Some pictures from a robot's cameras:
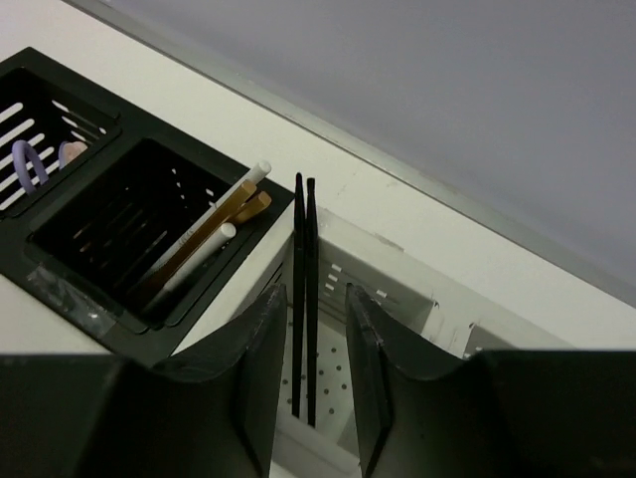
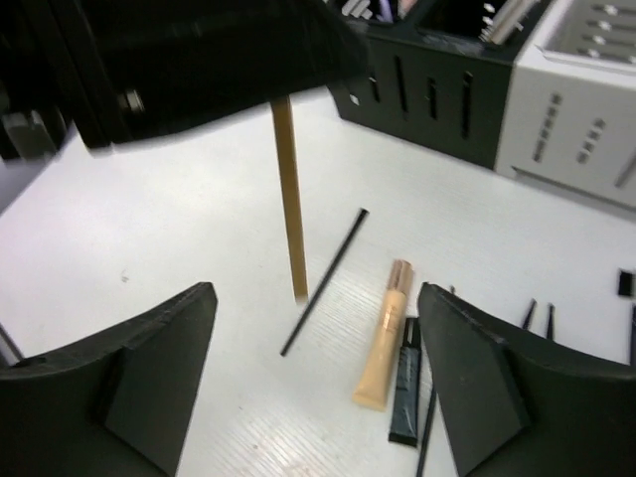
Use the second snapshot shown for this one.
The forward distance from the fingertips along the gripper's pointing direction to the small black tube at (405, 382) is 3.1 cm.
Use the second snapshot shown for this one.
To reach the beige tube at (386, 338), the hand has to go right.
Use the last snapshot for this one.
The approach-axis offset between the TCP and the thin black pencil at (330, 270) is 14.1 cm.
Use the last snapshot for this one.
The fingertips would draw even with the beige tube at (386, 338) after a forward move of 6.6 cm.
